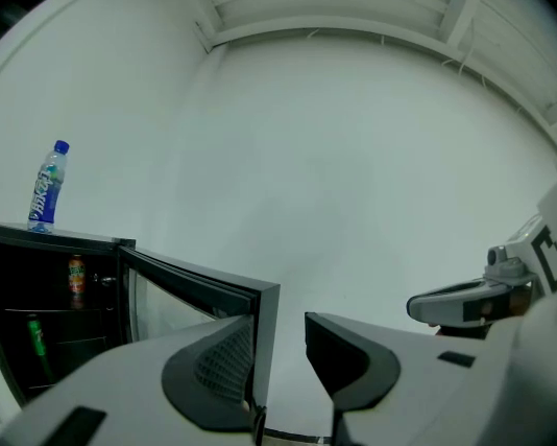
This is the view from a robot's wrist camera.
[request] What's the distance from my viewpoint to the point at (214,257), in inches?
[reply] 25.4 in.
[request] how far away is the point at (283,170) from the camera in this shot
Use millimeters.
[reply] 657 mm.
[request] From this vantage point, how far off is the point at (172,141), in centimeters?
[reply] 77.4 cm.
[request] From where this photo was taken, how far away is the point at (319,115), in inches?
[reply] 26.7 in.
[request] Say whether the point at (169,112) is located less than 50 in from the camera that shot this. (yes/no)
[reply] Yes.
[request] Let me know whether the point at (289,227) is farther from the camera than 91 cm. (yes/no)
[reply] No.
